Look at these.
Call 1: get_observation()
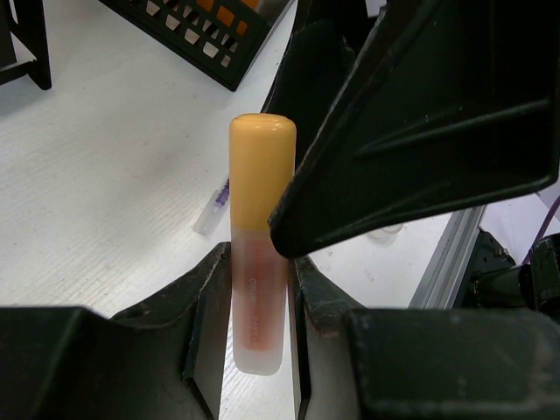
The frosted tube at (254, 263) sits 0.13 m from the camera.
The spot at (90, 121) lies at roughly 0.28 m from the camera.
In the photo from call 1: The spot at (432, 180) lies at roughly 0.10 m from the camera.
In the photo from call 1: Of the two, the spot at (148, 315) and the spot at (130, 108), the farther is the spot at (130, 108).
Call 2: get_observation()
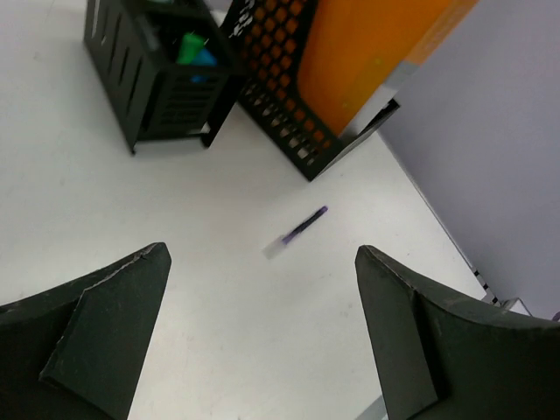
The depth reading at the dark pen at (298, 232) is 0.47 m.
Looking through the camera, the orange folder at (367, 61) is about 0.42 m away.
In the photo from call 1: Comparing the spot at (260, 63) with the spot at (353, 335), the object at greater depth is the spot at (260, 63).
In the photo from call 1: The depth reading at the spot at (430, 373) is 0.03 m.
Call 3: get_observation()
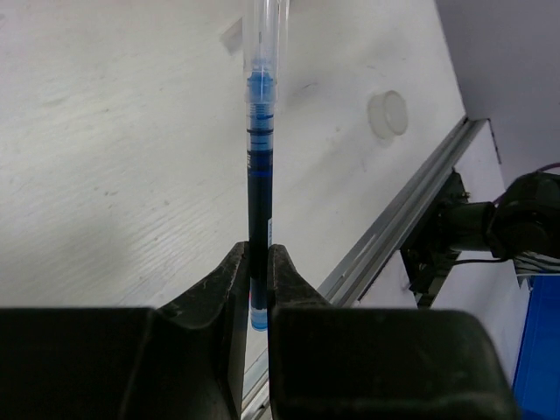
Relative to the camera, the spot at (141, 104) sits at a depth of 0.21 m.
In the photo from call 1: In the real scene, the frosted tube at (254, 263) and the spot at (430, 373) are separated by 0.10 m, point to point.
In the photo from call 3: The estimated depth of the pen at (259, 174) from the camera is 0.13 m.
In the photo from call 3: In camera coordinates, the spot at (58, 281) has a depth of 0.17 m.
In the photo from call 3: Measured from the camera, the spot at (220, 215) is 0.24 m away.
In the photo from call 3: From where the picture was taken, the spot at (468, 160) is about 0.55 m away.
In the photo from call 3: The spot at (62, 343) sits 0.03 m from the camera.
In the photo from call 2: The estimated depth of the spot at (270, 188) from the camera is 0.49 m.
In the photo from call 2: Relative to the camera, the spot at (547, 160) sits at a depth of 0.59 m.
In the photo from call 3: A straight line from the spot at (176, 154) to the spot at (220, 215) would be 0.05 m long.
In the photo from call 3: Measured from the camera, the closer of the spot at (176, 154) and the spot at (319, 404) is the spot at (319, 404).
